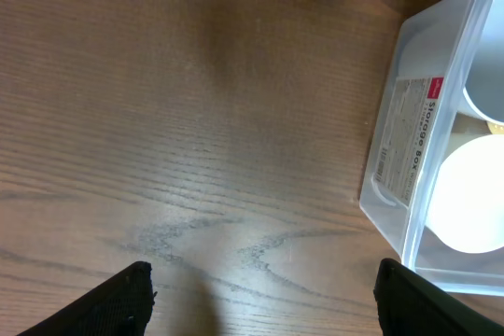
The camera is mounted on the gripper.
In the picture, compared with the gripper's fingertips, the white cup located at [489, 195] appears higher.
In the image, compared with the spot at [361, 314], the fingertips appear higher.
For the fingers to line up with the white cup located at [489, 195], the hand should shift 14 cm to the right.
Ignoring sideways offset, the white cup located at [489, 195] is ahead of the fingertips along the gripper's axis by 9 cm.
